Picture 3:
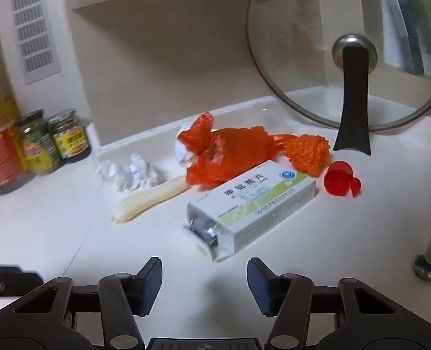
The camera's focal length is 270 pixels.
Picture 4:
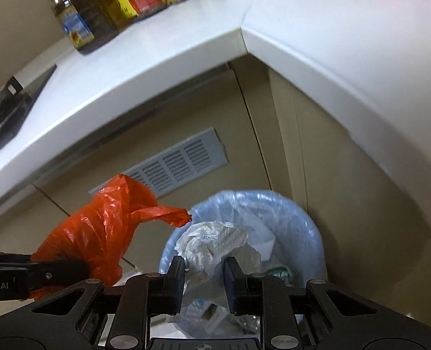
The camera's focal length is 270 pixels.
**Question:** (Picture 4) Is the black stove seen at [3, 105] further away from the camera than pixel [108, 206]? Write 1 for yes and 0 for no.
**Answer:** 1

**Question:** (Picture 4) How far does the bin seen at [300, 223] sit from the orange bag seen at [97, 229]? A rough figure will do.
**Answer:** ~0.28 m.

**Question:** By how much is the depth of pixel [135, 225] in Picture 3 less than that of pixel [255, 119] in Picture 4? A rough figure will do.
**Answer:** 0.13 m.

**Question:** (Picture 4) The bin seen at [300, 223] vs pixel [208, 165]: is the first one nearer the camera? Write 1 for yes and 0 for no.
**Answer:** 1

